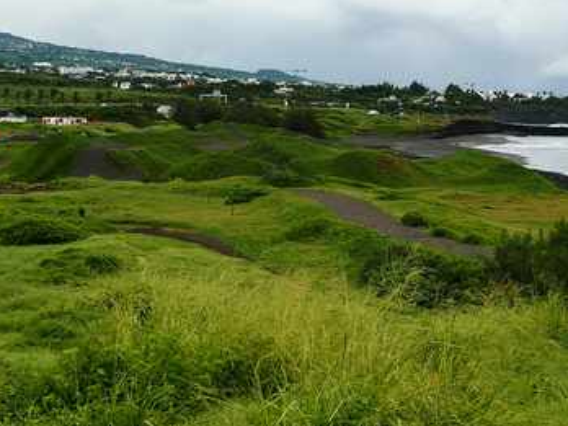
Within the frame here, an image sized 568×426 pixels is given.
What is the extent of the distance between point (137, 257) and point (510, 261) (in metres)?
7.64

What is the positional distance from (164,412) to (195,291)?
2.99m

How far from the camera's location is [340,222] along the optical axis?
3062cm

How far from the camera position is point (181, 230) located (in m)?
30.4

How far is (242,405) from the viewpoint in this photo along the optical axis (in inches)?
301

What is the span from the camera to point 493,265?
18.1 m

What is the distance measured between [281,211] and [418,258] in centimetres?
1666

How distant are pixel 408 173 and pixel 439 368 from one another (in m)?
57.3

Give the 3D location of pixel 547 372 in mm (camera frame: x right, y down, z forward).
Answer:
(2662, 1614, 9958)

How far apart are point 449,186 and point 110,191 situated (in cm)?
2743

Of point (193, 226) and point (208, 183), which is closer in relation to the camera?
point (193, 226)

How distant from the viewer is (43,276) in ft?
60.4

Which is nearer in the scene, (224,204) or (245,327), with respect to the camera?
(245,327)

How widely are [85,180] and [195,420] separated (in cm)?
4317

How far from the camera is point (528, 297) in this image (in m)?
15.8

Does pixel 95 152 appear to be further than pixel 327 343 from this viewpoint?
Yes

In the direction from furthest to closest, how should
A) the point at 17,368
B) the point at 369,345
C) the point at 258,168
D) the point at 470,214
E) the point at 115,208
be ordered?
1. the point at 258,168
2. the point at 470,214
3. the point at 115,208
4. the point at 17,368
5. the point at 369,345

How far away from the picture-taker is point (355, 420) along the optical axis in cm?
645

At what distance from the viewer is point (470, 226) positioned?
35804 mm

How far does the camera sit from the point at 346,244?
26.9 m

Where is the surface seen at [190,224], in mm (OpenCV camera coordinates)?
(-3006, 368, 32094)

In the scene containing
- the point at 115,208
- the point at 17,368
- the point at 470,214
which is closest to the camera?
the point at 17,368

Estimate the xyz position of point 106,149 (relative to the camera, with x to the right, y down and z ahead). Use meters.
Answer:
(-10.57, -3.81, 59.87)
